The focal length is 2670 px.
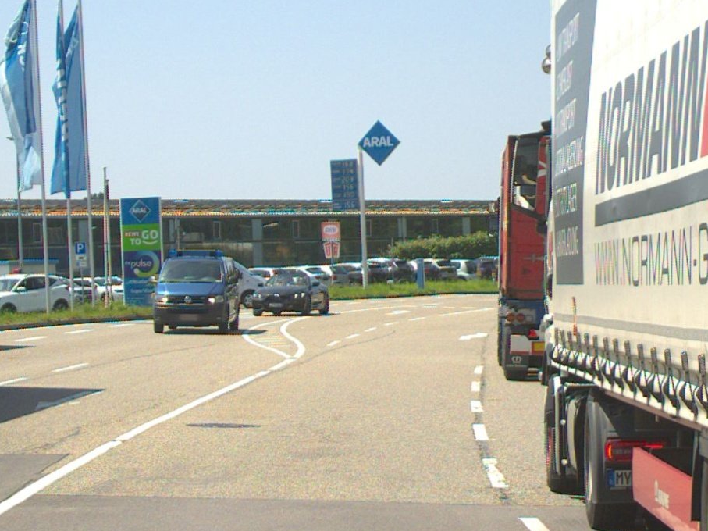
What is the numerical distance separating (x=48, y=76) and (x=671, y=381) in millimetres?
66497

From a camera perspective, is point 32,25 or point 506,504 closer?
point 506,504

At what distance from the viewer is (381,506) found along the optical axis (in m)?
19.1

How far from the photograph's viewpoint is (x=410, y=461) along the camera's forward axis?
77.4 ft

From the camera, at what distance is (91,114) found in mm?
79845

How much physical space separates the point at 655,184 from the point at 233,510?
592 cm

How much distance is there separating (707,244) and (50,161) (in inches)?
2654

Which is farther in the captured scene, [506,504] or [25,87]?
[25,87]

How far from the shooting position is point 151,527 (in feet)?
56.3

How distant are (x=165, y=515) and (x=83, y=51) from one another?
6283 centimetres

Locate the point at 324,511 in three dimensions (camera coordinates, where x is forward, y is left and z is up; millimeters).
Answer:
(18649, 208, -1702)

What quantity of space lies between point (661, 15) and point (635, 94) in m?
1.32

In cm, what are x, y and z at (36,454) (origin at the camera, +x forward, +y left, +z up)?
(2387, 284, -168)

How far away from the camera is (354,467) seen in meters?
22.8

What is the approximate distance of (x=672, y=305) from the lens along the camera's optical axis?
505 inches

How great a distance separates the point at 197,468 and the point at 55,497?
9.74 ft

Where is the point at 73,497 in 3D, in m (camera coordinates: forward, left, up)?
(19.16, 2.01, -1.65)

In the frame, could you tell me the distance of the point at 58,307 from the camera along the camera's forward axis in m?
73.2

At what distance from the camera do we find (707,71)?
1171cm

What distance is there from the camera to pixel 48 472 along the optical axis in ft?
70.5
